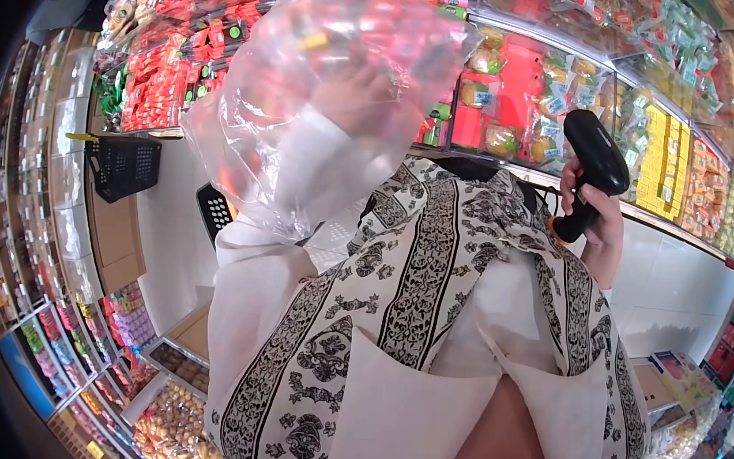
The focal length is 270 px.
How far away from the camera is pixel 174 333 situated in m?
1.160

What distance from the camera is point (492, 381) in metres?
0.133

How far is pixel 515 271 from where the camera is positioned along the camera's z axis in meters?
0.183

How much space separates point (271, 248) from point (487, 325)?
0.251 m

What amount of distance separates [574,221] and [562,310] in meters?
0.164

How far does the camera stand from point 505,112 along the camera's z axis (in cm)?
40.0

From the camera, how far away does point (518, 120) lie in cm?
39.9

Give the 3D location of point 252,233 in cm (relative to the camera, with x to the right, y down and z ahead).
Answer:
(-14.3, 0.4, 31.7)

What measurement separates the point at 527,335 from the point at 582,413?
0.252 feet

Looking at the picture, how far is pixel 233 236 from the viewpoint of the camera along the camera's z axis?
1.009ft

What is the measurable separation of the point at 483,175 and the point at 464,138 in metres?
0.126

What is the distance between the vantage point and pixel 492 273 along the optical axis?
184 millimetres

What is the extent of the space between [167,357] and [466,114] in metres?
1.720

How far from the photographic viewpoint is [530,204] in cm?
33.1

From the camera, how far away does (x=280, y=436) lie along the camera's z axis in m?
0.132

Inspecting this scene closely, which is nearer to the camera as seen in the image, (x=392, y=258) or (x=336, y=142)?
(x=392, y=258)

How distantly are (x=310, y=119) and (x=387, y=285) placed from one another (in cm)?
19.8

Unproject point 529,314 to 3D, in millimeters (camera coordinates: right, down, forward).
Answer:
(120, 63, 168)

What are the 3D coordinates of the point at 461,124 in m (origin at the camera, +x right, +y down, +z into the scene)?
(0.162, -0.185, 0.430)
